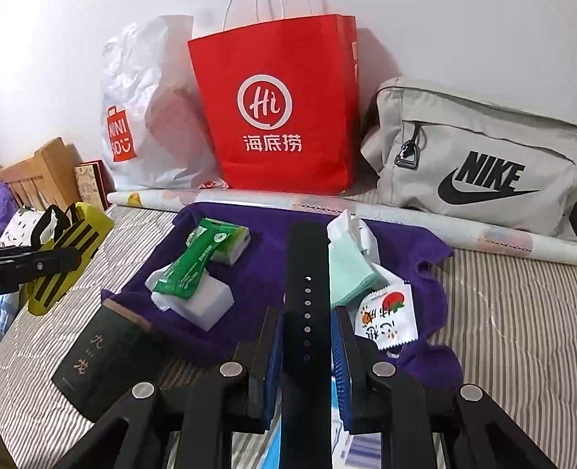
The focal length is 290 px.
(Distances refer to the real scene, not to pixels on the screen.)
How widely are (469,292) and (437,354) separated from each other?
0.419ft

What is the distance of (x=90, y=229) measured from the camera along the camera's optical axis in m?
0.19

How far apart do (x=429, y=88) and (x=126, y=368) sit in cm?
45.6

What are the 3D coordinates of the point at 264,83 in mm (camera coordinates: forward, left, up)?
(357, 36, 207)

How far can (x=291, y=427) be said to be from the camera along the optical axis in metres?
0.09

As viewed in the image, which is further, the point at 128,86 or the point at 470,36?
the point at 128,86

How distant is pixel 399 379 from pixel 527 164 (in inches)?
13.91

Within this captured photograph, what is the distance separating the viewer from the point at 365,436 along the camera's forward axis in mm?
147

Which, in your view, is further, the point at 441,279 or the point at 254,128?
the point at 254,128

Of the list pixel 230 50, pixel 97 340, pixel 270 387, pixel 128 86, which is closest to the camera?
pixel 270 387

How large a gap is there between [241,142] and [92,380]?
1.264 feet

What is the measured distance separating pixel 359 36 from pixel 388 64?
66mm

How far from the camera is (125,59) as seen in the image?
1.197ft

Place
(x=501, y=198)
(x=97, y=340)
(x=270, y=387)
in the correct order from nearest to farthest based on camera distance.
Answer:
1. (x=270, y=387)
2. (x=97, y=340)
3. (x=501, y=198)

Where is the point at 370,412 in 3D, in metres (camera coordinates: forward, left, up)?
(0.065, -0.022, -0.049)

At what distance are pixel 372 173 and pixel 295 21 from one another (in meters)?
0.27

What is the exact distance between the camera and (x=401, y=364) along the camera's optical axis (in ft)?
0.69

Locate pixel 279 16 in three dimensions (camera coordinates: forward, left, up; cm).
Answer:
(38.0, 2.2, 36.4)

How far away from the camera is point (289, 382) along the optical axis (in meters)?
0.10

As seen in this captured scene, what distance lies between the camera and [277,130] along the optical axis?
1.318ft

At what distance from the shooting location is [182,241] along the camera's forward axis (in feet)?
1.27

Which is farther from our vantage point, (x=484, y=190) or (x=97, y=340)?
(x=484, y=190)

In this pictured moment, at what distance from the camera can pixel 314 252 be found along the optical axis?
14.2 centimetres
